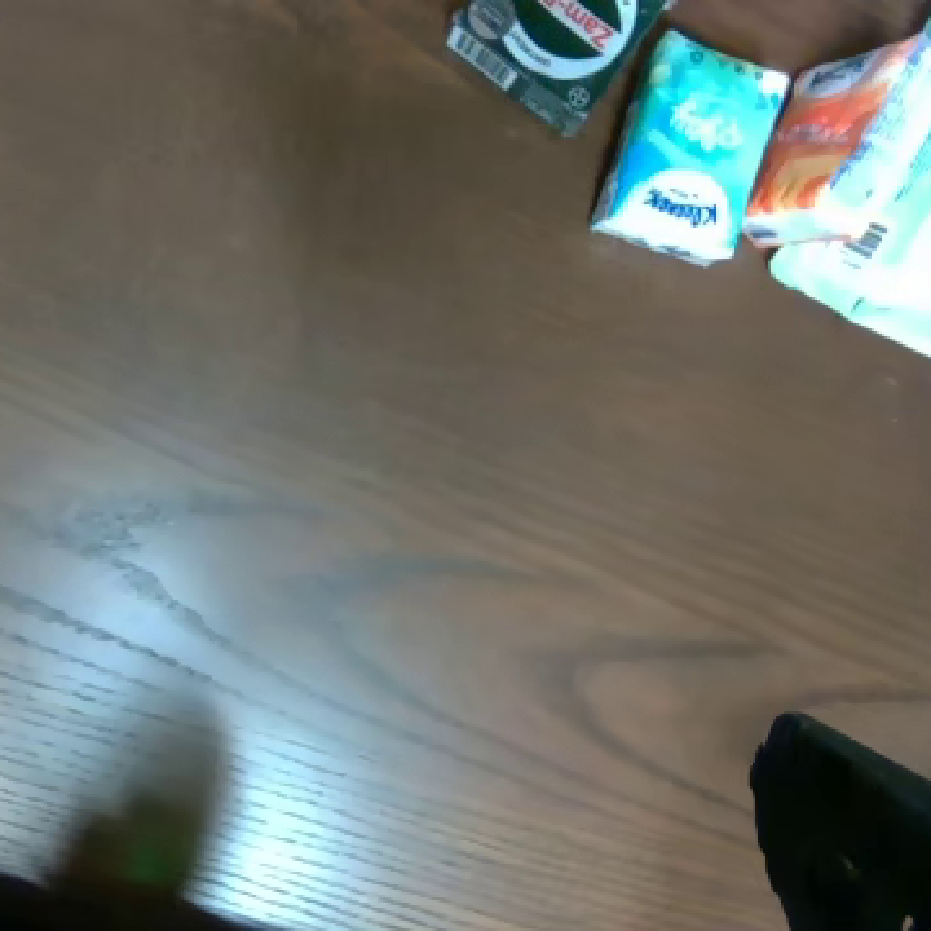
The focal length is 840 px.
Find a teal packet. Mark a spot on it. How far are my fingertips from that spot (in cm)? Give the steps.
Where the fingertips would meet: at (335, 764), depth ~ 9.5 cm
Teal packet: at (704, 115), depth ~ 31.7 cm
Ahead = object depth - fingertip depth = 31.7 - 9.5 = 22.2 cm
Right of the fingertips ~ 13.8 cm
Down from the fingertips ~ -16.8 cm
Distance = sqrt(ahead**2 + right**2 + down**2) = sqrt(22.2**2 + 13.8**2 + (-16.8)**2) = 31.1 cm
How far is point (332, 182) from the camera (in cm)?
33.7
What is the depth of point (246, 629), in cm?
35.3
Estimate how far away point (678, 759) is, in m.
0.378
